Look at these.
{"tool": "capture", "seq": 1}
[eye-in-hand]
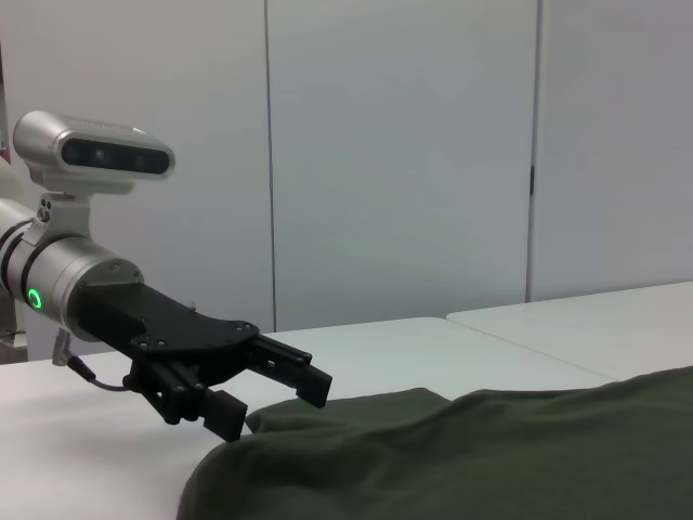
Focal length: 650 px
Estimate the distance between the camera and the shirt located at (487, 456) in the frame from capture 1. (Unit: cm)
45.0 centimetres

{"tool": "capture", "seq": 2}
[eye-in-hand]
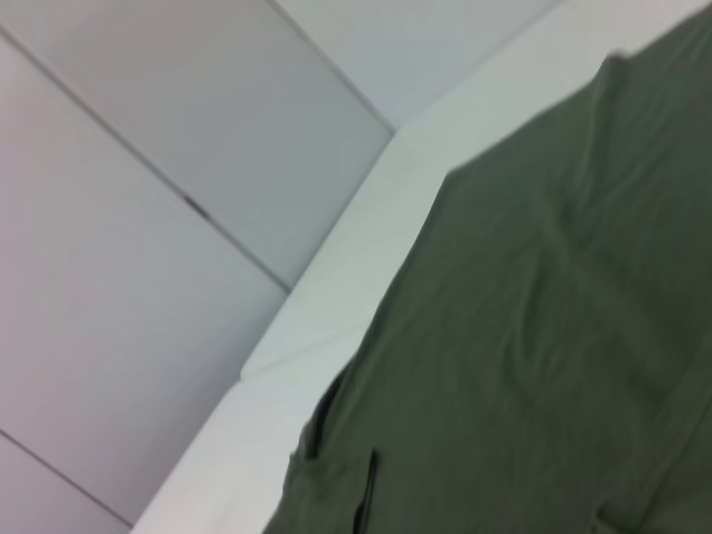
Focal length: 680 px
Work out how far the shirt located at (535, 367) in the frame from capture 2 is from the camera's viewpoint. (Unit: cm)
39.5 centimetres

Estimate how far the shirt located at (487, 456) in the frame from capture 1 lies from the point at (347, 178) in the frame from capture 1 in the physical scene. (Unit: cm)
63.9 centimetres

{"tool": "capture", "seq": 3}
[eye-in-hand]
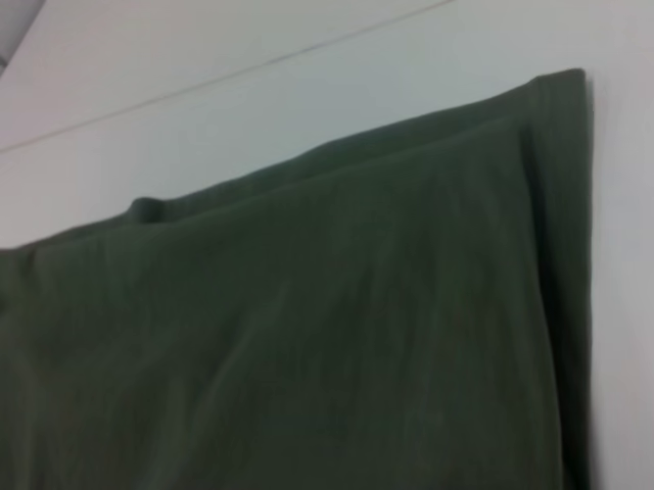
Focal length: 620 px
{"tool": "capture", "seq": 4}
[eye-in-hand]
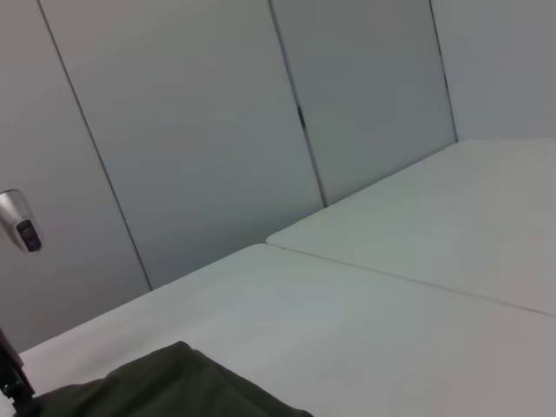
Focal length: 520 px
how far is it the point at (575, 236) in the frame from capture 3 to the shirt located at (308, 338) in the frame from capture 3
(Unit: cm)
12.5 centimetres

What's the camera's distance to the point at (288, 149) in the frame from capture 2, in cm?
114.4 centimetres

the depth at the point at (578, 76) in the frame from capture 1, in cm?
102.2 centimetres

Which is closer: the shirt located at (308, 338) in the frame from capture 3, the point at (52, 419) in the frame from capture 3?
The shirt located at (308, 338) in the frame from capture 3

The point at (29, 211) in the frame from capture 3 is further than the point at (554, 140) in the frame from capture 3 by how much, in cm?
30.0 centimetres

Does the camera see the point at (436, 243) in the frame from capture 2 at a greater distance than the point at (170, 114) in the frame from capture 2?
No

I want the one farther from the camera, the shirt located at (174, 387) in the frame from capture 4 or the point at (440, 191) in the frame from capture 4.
The point at (440, 191) in the frame from capture 4

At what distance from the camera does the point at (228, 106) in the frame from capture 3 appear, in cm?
47.2 centimetres

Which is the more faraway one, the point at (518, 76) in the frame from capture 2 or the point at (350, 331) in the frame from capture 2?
The point at (518, 76) in the frame from capture 2

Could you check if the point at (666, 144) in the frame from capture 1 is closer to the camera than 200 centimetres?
Yes

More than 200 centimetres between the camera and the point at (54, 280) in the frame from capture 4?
No

